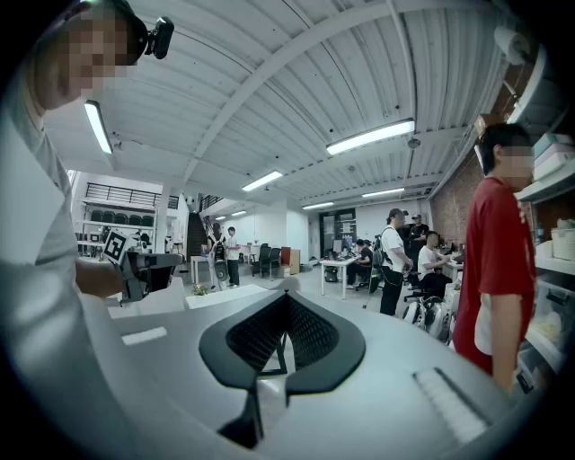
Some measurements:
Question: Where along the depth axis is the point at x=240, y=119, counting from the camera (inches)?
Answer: 63.5

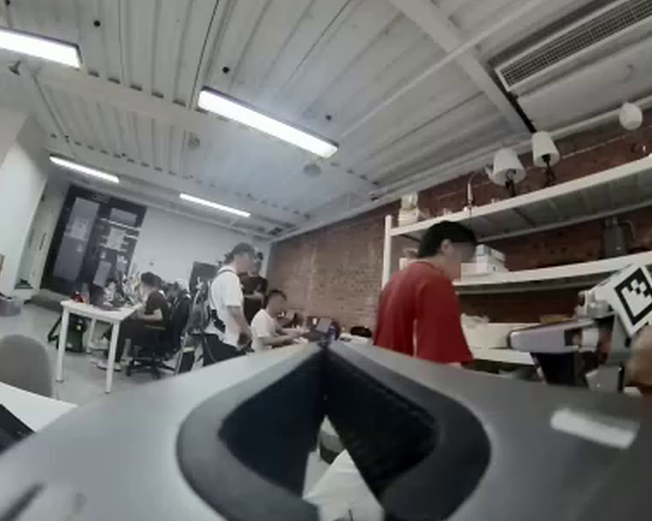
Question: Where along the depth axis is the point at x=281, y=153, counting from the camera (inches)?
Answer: 109.2

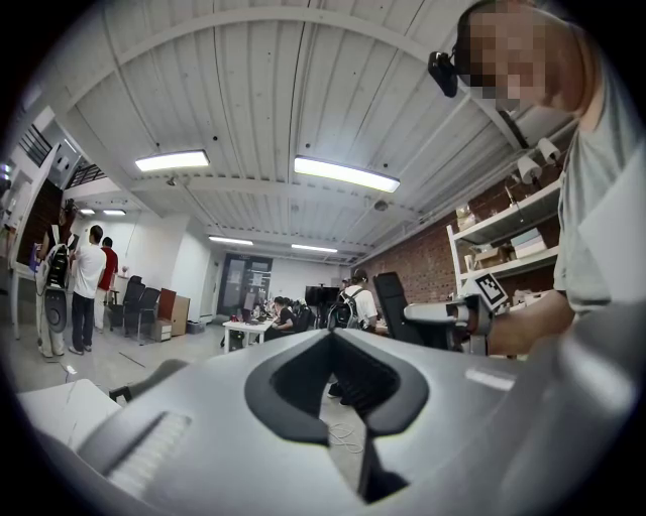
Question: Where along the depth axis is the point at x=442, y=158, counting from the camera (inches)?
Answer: 59.0

